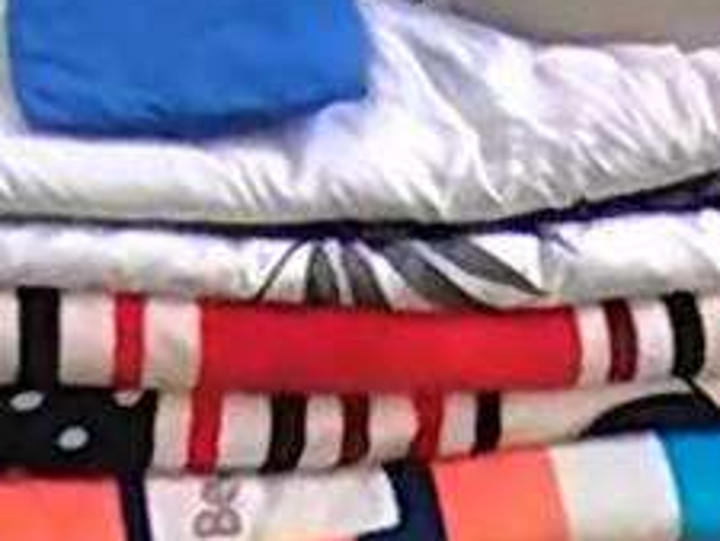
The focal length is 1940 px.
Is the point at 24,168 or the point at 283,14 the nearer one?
the point at 24,168

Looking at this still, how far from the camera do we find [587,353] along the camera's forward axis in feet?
3.593

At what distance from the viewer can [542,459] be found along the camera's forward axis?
3.612 ft

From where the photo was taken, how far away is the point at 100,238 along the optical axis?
1035 mm

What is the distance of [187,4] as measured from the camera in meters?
1.118

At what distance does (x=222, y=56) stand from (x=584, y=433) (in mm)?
295

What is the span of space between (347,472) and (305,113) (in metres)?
0.201

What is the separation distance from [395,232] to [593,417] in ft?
0.510

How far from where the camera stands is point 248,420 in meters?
1.073

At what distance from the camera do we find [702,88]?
1.104m

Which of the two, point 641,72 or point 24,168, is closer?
point 24,168

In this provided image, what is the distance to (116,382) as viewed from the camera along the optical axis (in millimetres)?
1048

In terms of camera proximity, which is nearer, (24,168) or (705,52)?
(24,168)

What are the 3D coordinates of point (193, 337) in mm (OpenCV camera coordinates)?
(-91, 37, 1058)

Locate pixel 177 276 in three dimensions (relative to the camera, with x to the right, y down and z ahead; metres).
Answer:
(-0.099, 0.004, 1.045)

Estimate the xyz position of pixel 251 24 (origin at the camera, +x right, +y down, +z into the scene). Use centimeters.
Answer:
(-6.3, -14.3, 112.1)

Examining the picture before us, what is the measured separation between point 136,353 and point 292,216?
0.113m

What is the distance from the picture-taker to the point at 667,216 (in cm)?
109.5

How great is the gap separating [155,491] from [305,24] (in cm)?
28.6

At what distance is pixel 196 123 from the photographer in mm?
1068

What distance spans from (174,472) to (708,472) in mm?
304
